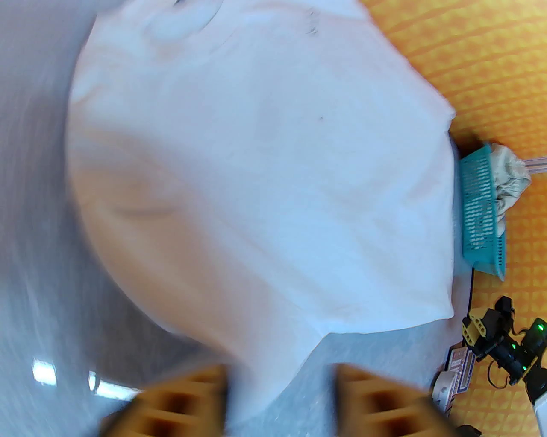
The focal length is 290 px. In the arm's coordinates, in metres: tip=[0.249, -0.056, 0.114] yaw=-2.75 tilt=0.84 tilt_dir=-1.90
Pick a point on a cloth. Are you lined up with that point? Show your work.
Cloth: at (261, 163)
Spot straight below the gripper: (163, 311)
Offset right in the picture ≈ 0.078 m
Offset up in the picture ≈ 0.115 m
Picture right, in the arm's axes = (cos(yaw), sin(yaw)) = (cos(-2.75), sin(-2.75)) = (-0.924, -0.382)
Picture up, in the arm's axes = (-sin(yaw), cos(yaw)) = (0.382, -0.924)
Move = offset right × picture right + offset up × picture up = 0.078 × (-0.924, -0.382) + 0.115 × (0.382, -0.924) = (-0.028, -0.136) m
New position = tip + move = (0.249, -0.056) + (-0.028, -0.136) = (0.221, -0.192) m
Length of the move = √((-0.028)² + (-0.136)²) = 0.139 m
Lined up (within 0.02 m)? 0.139 ≥ 0.02, so no
